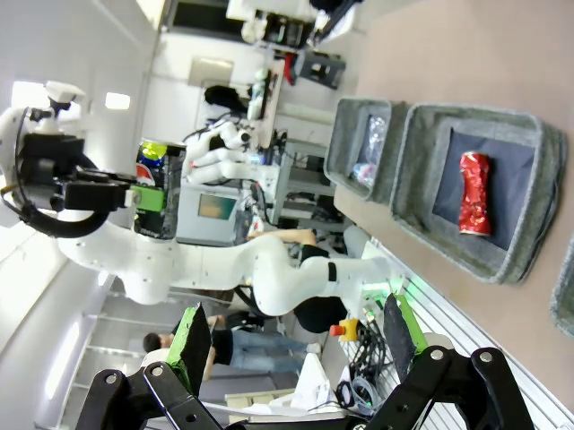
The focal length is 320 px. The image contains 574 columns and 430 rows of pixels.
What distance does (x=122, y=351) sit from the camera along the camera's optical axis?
9.994ft

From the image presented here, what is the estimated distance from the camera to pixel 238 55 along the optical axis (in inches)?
191.79

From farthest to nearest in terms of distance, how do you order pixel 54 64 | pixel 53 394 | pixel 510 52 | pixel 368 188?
pixel 53 394 → pixel 54 64 → pixel 368 188 → pixel 510 52

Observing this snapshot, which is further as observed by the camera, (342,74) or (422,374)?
(342,74)

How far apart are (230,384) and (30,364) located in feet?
6.969

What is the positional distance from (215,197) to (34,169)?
2.621 metres

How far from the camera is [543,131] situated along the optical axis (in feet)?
0.932

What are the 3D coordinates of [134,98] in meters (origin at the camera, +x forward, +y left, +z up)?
(4.019, 2.100, 1.723)

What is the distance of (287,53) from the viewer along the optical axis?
4750 millimetres

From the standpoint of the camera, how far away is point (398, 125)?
1.997 ft

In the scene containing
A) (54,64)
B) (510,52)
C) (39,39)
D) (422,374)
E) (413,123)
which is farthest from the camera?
(54,64)

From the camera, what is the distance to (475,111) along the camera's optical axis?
40.5cm

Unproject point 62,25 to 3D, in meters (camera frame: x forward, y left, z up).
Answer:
(1.713, 1.667, 1.477)

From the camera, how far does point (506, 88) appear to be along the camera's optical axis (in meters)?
0.405

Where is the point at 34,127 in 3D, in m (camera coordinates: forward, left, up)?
(0.286, 0.286, 0.109)

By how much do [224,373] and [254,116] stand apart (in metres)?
2.702

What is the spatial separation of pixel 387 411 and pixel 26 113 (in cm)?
40.3

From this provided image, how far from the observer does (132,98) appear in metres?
3.933

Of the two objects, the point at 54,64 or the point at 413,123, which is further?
the point at 54,64

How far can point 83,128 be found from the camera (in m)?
2.599

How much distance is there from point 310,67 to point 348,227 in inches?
66.55

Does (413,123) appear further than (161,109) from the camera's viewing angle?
No

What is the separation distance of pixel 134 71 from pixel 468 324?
14.900 feet
